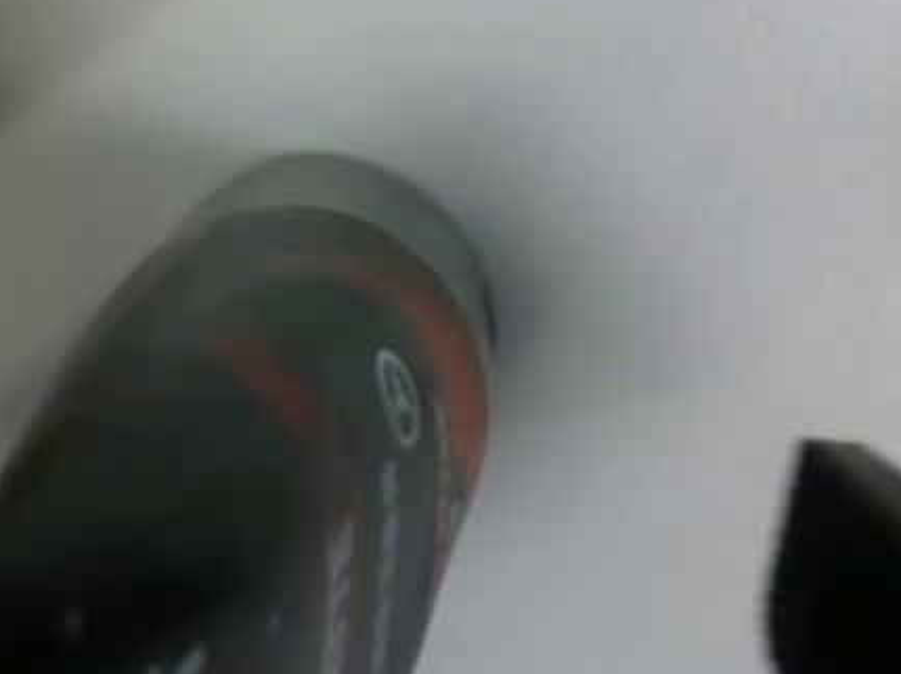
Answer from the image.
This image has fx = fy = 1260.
Operator: how far is the bottle at (269, 413) away from the gripper tips
Give it in cm.
Robot: 3.4 cm.
